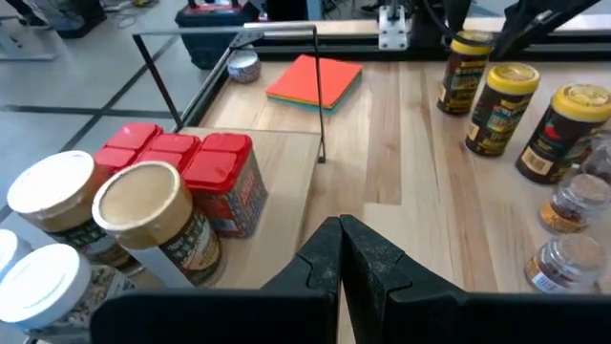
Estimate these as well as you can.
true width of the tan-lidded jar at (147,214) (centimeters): 5.4
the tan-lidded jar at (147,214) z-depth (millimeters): 192
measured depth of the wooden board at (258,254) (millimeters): 289
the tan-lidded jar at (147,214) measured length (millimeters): 107
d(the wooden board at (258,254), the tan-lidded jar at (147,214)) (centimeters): 12.1
